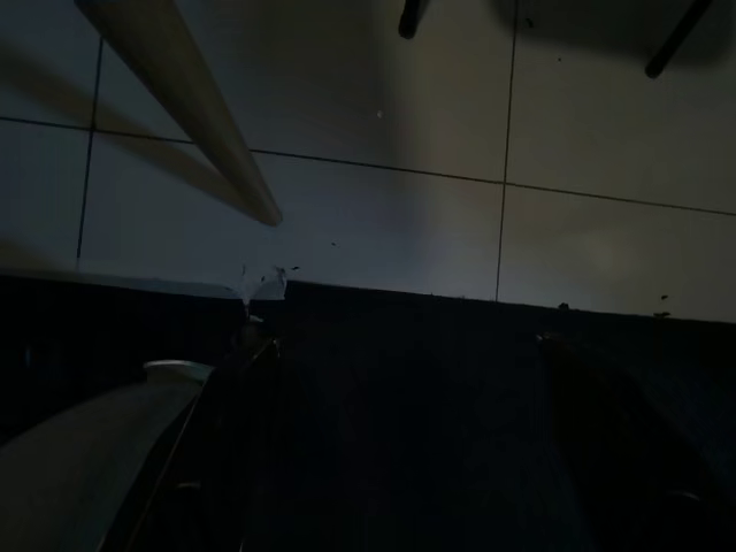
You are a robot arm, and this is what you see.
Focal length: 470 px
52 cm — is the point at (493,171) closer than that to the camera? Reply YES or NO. NO
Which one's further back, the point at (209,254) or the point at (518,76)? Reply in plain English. Seen from the camera, of the point at (209,254) and the point at (518,76) the further one is the point at (518,76).
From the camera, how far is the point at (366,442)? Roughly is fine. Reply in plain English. The point at (366,442) lies at roughly 65 cm from the camera.
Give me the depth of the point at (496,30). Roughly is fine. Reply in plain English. Measured from the camera, the point at (496,30) is 74 cm away.
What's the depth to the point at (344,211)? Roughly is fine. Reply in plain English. From the lens, the point at (344,211) is about 68 cm away.
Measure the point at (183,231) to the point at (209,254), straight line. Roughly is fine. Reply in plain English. A string stretched from the point at (183,231) to the point at (209,254) would measure 5 cm.
